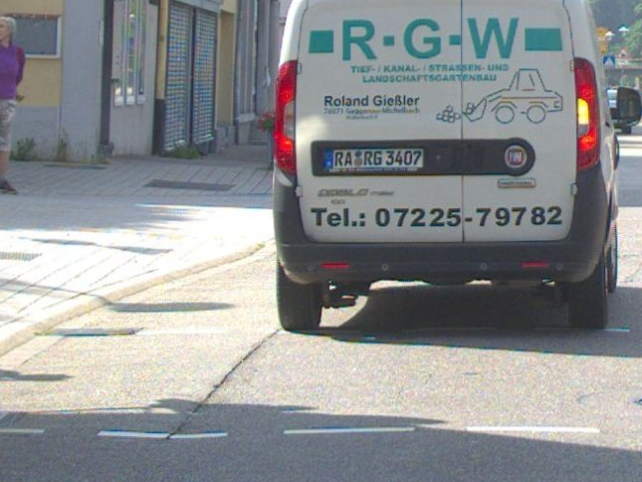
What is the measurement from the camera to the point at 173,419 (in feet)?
45.2

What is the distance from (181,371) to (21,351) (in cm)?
135

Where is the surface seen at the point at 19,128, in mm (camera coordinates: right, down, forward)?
(-3049, -1121, 34577)

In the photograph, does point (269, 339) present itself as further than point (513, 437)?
Yes

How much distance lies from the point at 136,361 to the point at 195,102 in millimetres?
34267

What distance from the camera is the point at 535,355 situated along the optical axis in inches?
646

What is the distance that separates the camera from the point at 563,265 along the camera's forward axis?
17.2m

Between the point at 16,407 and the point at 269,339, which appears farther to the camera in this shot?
the point at 269,339

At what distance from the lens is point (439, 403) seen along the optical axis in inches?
559

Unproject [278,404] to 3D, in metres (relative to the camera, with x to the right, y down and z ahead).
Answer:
(-0.18, 0.68, 14.43)

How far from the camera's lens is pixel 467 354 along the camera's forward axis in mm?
16443

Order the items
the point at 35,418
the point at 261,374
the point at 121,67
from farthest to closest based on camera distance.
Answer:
the point at 121,67
the point at 261,374
the point at 35,418

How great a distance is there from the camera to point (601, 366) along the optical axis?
52.1ft

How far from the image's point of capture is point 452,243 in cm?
1730

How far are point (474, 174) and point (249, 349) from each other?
4.87ft

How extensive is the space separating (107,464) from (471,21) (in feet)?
18.8

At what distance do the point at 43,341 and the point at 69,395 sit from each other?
2777mm

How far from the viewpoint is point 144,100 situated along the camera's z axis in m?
43.4

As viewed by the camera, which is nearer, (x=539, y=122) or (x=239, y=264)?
(x=539, y=122)

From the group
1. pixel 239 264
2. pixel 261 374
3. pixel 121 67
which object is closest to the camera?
pixel 261 374

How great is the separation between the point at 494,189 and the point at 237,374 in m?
2.24

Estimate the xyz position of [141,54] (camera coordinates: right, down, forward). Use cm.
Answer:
(-227, -234, 4312)

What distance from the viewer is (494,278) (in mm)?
17312
